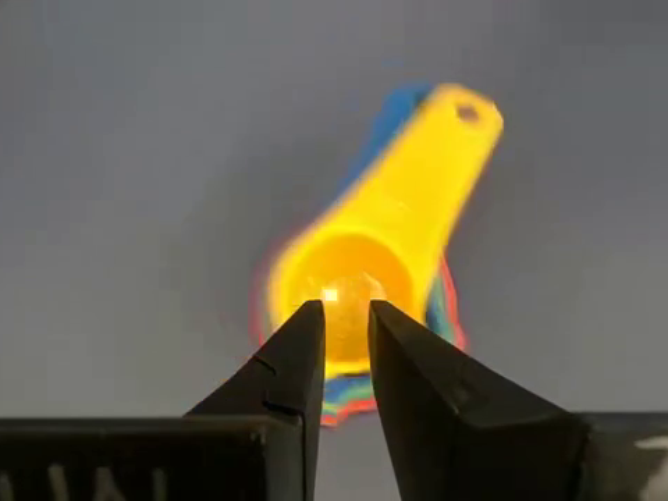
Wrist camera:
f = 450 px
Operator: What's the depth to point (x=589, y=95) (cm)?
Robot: 22.5 cm.
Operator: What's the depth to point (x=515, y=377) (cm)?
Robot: 20.4 cm.
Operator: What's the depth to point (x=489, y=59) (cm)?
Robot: 23.4 cm.
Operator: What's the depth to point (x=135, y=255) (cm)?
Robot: 23.1 cm.
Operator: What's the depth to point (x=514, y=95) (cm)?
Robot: 22.9 cm.
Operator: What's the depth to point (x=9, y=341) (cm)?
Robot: 22.8 cm.
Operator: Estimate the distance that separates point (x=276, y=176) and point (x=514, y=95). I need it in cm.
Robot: 12.5 cm.
